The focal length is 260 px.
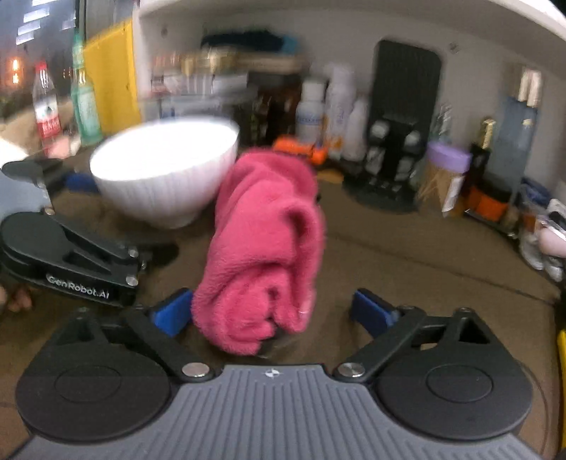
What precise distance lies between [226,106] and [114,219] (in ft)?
0.641

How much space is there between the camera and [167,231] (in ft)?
0.694

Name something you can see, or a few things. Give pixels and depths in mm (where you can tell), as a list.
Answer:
- bowl (163, 176): 150 mm
- pink towel (265, 255)

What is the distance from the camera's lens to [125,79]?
328 millimetres

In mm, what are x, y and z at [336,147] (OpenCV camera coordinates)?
(81, -110, 327)

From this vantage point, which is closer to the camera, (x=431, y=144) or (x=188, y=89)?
(x=431, y=144)

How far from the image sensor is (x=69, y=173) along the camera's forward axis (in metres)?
0.173

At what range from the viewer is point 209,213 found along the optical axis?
23.0cm

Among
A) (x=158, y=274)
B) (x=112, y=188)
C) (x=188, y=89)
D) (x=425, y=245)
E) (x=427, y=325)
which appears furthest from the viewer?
(x=188, y=89)

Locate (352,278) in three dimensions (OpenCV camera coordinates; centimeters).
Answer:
(5.4, 3.2, 17.8)

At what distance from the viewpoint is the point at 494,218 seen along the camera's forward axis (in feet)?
0.752

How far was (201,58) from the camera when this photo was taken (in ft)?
0.896

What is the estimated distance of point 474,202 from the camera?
0.243 meters

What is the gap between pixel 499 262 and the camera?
0.604 ft

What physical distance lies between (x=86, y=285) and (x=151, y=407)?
0.095 meters

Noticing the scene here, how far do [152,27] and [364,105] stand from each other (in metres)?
0.349

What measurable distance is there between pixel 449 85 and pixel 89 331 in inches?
16.89

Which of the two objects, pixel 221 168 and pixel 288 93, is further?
pixel 288 93
